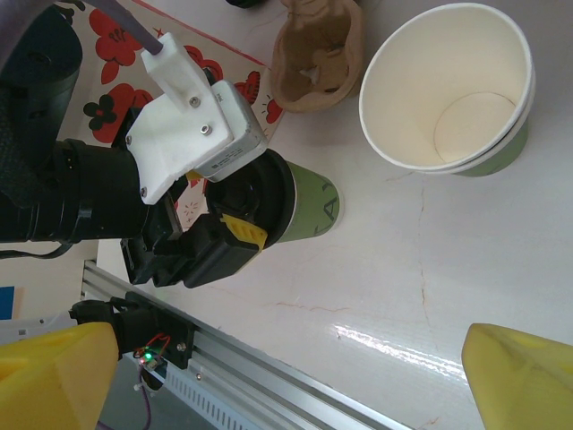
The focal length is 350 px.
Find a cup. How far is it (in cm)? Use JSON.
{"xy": [448, 87], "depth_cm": 25.7}
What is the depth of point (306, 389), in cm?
38.2
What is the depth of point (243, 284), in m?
0.455
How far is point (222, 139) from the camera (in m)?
0.178
